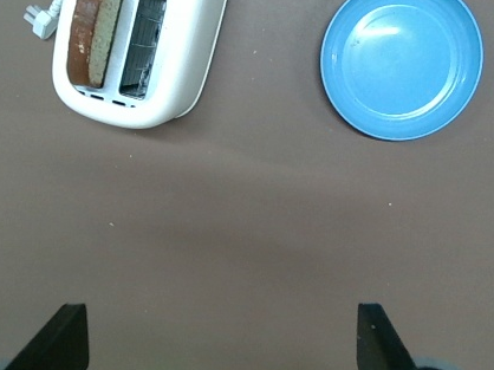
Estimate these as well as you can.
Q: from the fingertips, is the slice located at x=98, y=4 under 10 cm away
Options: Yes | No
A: No
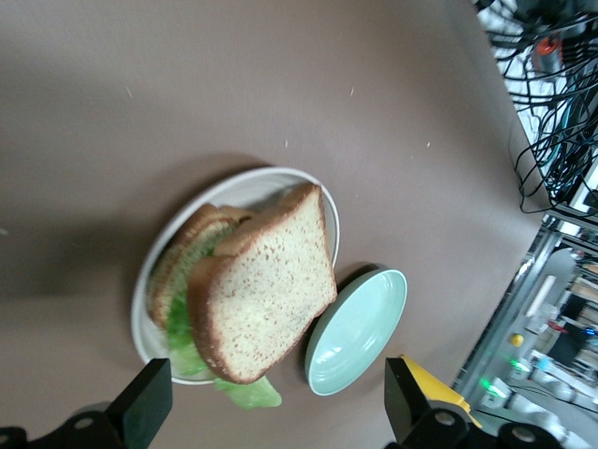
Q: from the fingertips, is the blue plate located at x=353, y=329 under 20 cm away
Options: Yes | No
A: No
